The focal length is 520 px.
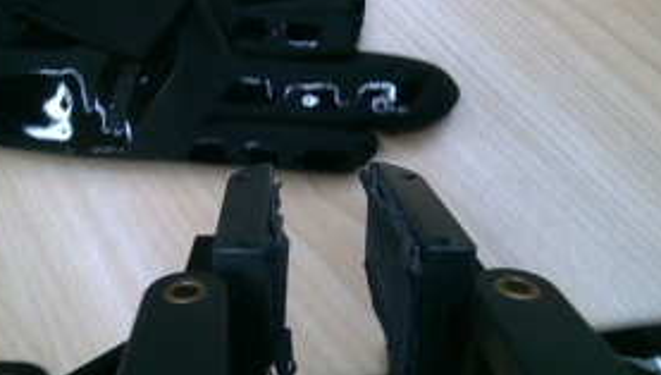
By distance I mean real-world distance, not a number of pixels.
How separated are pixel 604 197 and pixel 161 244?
14.9 centimetres

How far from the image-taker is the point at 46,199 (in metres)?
0.182

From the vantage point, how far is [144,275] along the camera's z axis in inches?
6.87

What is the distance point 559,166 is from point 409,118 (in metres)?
0.052

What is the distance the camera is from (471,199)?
17.9cm

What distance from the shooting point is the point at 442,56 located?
19.3 cm

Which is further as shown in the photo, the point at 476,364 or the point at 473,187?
the point at 473,187

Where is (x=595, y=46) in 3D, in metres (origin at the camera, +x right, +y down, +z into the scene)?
(0.094, -0.050, 0.192)

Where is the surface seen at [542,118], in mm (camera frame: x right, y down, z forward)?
(73, -24, 186)

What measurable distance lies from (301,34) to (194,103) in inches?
1.80

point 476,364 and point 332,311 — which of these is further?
point 332,311

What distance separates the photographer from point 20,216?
0.593 feet

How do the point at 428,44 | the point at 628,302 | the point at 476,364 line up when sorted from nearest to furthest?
the point at 476,364 < the point at 628,302 < the point at 428,44

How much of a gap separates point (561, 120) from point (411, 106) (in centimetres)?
5.2

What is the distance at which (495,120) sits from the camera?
186 millimetres

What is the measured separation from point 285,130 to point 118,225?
69 millimetres

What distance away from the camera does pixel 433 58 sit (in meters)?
0.192

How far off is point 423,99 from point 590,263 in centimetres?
7.4

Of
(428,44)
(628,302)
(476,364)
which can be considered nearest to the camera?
(476,364)

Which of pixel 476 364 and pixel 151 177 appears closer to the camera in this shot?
pixel 476 364

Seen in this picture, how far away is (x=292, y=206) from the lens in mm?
179

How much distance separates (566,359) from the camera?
2.36 inches

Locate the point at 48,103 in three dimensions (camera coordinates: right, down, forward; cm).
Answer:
(-10.2, -3.0, 17.7)
